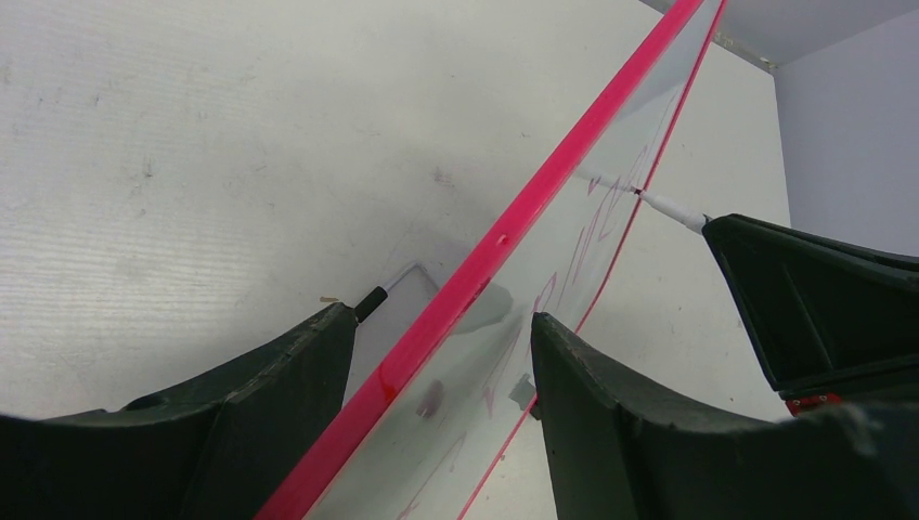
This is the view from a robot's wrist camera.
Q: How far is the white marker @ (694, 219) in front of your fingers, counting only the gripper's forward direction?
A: 0.089 m more.
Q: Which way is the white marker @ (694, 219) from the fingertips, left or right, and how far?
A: That's 0.125 m to the right.
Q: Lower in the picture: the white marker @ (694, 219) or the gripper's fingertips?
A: The gripper's fingertips are lower in the picture.
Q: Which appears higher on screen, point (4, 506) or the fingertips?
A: The fingertips are higher in the picture.
